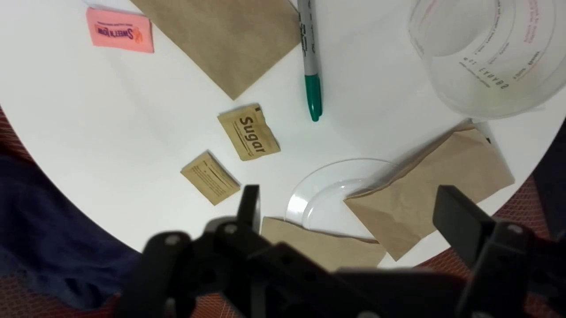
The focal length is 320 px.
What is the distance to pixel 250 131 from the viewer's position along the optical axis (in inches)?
13.90

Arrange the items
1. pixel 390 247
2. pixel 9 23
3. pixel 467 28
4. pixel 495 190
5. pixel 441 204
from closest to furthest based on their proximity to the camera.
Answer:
pixel 441 204
pixel 467 28
pixel 9 23
pixel 495 190
pixel 390 247

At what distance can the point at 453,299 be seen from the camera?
84mm

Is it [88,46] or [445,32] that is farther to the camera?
[88,46]

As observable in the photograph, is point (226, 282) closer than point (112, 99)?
Yes

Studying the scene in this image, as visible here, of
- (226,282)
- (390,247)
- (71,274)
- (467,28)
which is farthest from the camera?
(71,274)

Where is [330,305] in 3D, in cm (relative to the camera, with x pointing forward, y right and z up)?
(7.2, 1.0, -3.3)

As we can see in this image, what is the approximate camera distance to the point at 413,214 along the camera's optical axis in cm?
39.5

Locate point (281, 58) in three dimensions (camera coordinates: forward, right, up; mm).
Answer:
(310, -4, 97)

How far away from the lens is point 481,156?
35.2 centimetres

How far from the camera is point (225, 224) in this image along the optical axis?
11.6 centimetres

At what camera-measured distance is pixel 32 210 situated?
69.8 cm

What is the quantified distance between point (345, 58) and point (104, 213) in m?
0.362

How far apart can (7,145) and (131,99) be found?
21.62 inches

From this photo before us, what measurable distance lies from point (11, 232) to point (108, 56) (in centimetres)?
59.0

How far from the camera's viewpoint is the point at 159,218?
0.432 m

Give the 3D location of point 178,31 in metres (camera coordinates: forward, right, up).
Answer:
(0.298, -0.099, 0.119)

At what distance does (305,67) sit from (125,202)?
11.36 inches

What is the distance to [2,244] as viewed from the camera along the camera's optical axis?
662mm

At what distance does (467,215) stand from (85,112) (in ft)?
1.231

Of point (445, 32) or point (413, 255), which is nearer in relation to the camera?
point (445, 32)

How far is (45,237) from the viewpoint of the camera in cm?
72.4
